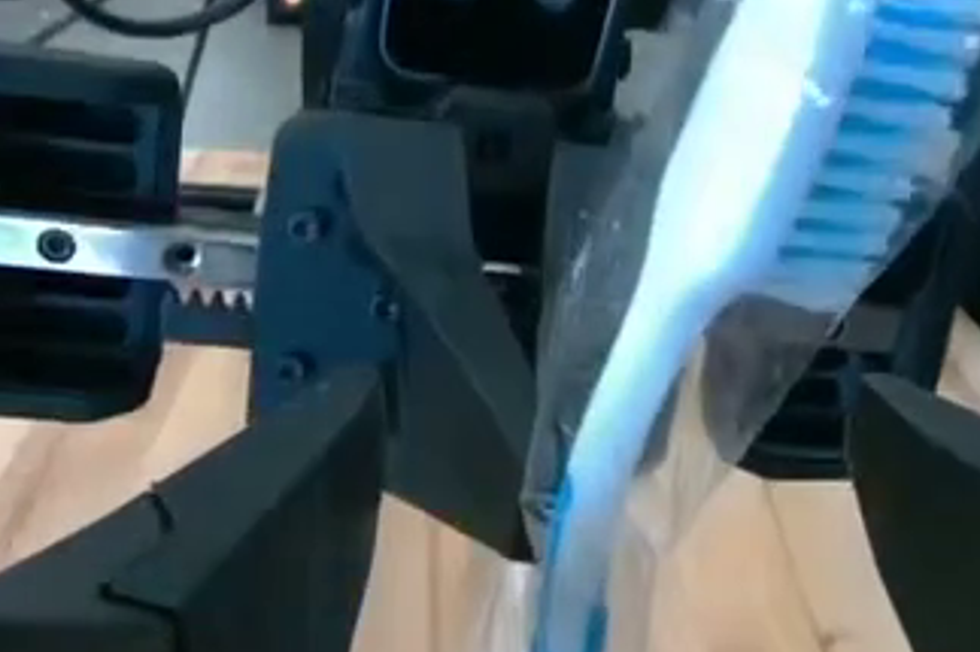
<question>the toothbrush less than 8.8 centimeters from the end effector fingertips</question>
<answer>yes</answer>
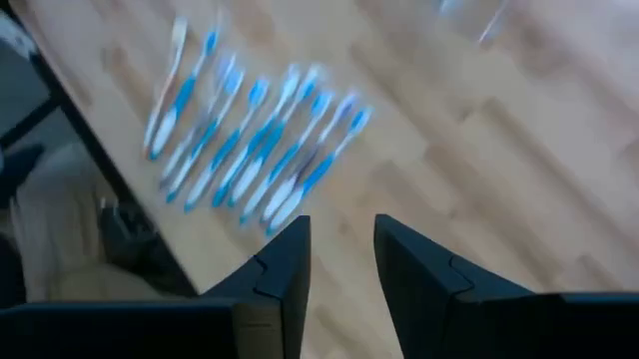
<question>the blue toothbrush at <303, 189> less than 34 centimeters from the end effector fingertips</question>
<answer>yes</answer>
